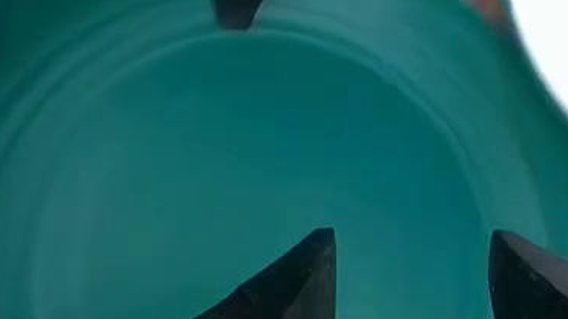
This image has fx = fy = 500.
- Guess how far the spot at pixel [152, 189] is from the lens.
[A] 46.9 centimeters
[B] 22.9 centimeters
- B
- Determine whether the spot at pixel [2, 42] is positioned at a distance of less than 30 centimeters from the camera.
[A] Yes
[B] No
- A
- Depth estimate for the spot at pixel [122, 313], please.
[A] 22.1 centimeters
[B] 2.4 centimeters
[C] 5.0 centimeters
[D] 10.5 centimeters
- A
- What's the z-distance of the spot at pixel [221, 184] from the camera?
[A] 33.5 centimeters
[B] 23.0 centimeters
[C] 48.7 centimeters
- B
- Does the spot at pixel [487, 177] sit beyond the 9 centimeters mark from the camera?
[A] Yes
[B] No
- A
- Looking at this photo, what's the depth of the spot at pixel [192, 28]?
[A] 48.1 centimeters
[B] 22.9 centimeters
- B
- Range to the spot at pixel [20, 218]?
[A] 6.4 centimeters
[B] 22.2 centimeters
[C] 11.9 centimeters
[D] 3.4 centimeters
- B
